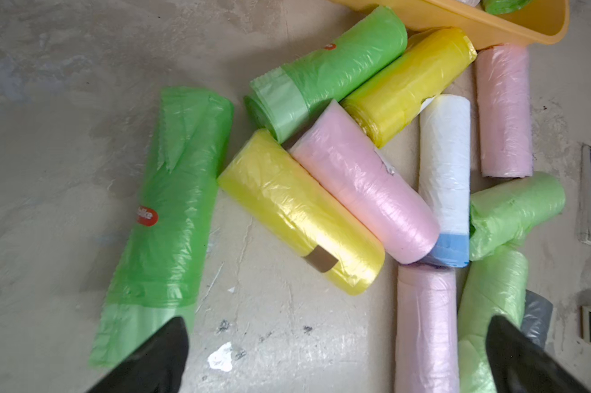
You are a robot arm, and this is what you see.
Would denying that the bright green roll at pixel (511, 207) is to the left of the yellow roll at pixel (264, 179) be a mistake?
No
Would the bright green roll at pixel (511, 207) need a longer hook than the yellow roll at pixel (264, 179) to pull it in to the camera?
Yes
